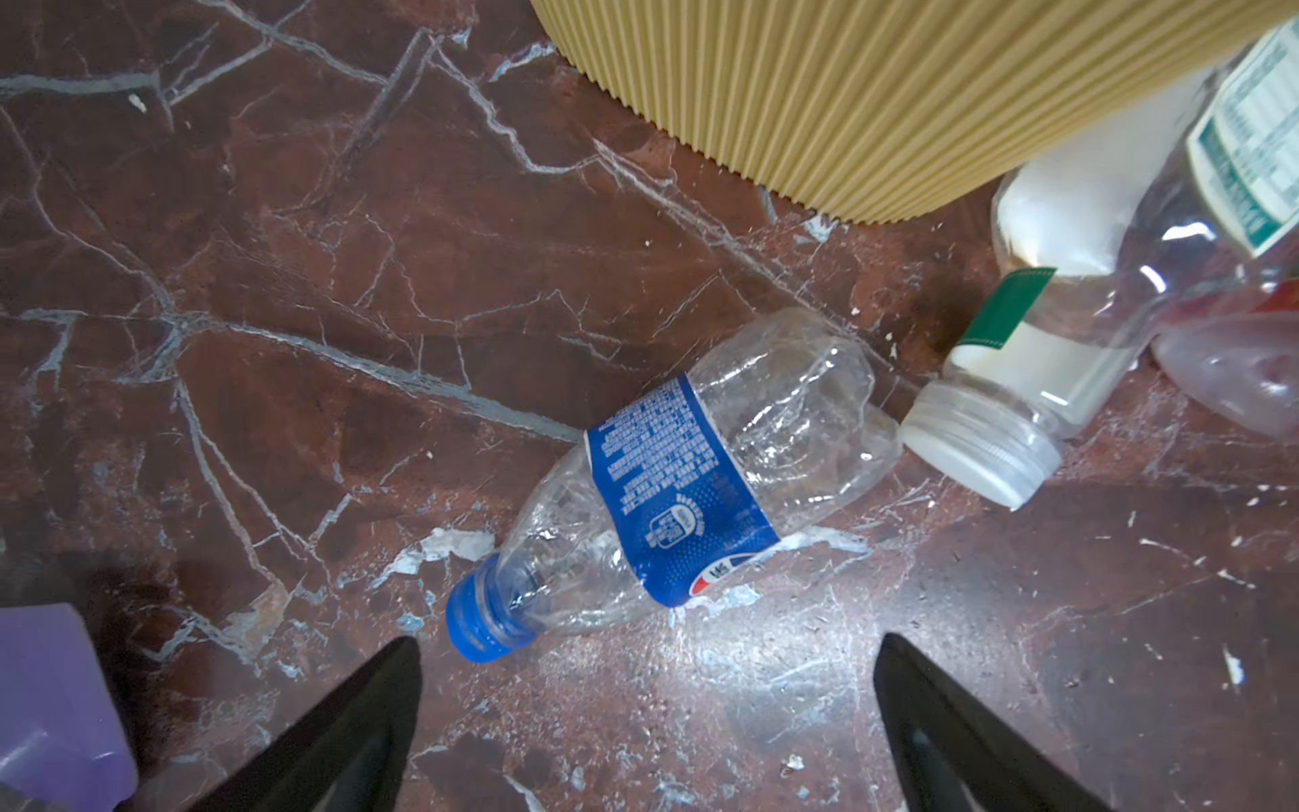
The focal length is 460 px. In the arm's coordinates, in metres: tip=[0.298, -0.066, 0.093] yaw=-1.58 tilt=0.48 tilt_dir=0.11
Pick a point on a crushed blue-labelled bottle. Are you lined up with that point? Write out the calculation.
Crushed blue-labelled bottle: at (760, 441)
Spot straight below the gripper: (651, 590)
Error right in the image ≈ 0.032 m
Error up in the image ≈ 0.041 m
Image right, in the arm's axes = (cos(yaw), sin(yaw)) = (cos(-1.58), sin(-1.58)) = (-0.009, -1.000)
Image up, in the arm's axes = (-sin(yaw), cos(yaw)) = (1.000, -0.009)
Move = error right * image right + error up * image up = 0.032 * (-0.009, -1.000) + 0.041 * (1.000, -0.009) = (0.041, -0.032) m
New position = tip + move = (0.298, -0.066) + (0.041, -0.032) = (0.339, -0.098) m
Distance to move = sqrt(0.041^2 + (-0.032)^2) = 0.052 m
Lined up (within 0.02 m)? 0.052 >= 0.02, so no
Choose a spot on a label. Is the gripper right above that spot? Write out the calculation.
Label: at (692, 526)
Spot straight below the gripper: (651, 590)
Error right in the image ≈ 0.013 m
Error up in the image ≈ 0.018 m
Image right, in the arm's axes = (cos(yaw), sin(yaw)) = (cos(-1.58), sin(-1.58)) = (-0.009, -1.000)
Image up, in the arm's axes = (-sin(yaw), cos(yaw)) = (1.000, -0.009)
Move = error right * image right + error up * image up = 0.013 * (-0.009, -1.000) + 0.018 * (1.000, -0.009) = (0.018, -0.013) m
New position = tip + move = (0.298, -0.066) + (0.018, -0.013) = (0.316, -0.079) m
Distance to move = sqrt(0.018^2 + (-0.013)^2) = 0.022 m
Lined up (within 0.02 m)? 0.022 >= 0.02, so no
